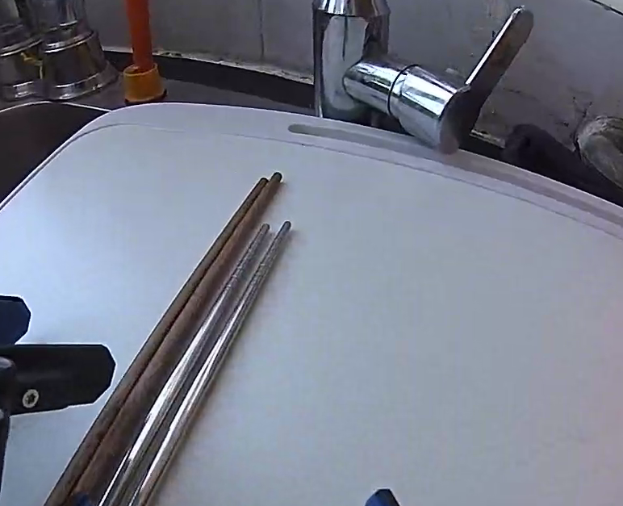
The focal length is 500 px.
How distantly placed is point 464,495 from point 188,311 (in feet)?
0.374

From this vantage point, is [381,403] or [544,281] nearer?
[381,403]

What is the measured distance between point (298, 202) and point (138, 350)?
102 millimetres

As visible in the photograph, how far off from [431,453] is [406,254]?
0.290 feet

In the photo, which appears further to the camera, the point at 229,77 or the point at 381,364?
the point at 229,77

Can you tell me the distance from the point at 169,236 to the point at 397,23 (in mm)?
273

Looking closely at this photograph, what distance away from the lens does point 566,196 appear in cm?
25.5

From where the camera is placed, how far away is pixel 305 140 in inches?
10.67

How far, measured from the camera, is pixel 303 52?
16.64 inches

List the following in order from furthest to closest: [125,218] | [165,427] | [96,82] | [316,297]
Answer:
1. [96,82]
2. [125,218]
3. [316,297]
4. [165,427]

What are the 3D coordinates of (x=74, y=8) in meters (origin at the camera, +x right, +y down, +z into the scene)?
(-0.193, -0.232, 0.367)

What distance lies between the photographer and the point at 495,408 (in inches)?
6.15

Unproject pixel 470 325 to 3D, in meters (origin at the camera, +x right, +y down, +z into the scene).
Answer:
(0.062, 0.025, 0.182)

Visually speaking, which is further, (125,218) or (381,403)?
(125,218)

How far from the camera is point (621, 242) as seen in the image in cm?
23.2

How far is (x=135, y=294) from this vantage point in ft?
0.604

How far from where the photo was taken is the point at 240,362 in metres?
0.164

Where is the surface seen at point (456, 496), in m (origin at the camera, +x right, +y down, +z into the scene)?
(0.047, 0.071, 0.133)

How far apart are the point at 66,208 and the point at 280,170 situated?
0.109 metres

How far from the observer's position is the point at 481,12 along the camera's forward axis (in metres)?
0.325

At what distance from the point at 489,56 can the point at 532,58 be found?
0.401 feet

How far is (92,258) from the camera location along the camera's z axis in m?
0.199

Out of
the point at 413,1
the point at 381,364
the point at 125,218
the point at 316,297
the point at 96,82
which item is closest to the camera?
the point at 381,364
